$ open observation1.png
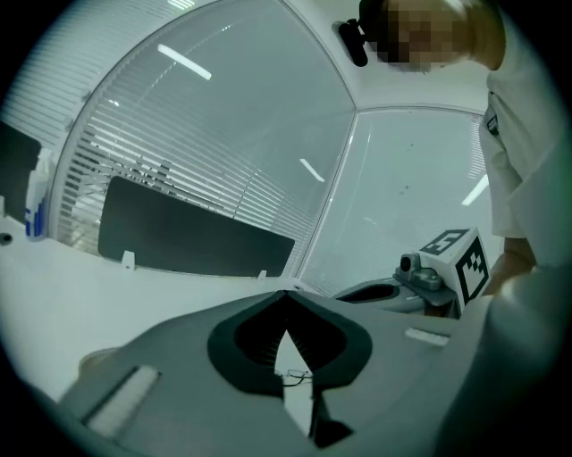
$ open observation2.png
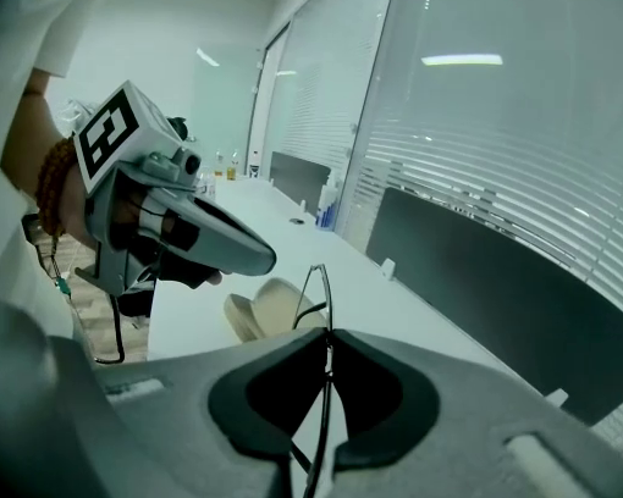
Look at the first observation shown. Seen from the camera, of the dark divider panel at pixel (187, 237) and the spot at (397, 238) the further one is the spot at (397, 238).
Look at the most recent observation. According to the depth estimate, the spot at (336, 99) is 65.7 cm from the camera.
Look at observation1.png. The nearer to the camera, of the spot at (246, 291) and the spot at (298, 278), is the spot at (246, 291).
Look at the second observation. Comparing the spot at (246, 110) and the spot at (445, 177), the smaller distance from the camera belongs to the spot at (445, 177).
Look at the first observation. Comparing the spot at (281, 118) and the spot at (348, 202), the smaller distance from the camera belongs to the spot at (281, 118).
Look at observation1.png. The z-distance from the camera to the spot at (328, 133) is 77.5 cm.
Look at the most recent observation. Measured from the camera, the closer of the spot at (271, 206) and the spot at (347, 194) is the spot at (347, 194).
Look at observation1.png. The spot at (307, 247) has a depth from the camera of 92.4 cm.
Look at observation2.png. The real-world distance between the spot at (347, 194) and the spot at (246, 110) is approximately 213.3 cm.
